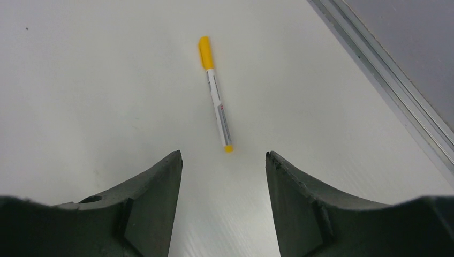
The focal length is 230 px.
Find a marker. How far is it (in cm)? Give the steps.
Location: (204, 43)
Edges: (202, 37), (228, 153)
Apparent span = sqrt((228 - 202)^2 + (153 - 37)^2) = 119 px
True span ≈ 14.2 cm
Depth = focal length * true span / apparent span = 230 * 14.2 / 119 = 27.4 cm
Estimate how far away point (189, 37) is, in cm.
29.2
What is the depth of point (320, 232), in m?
0.063
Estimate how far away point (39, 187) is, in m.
0.269
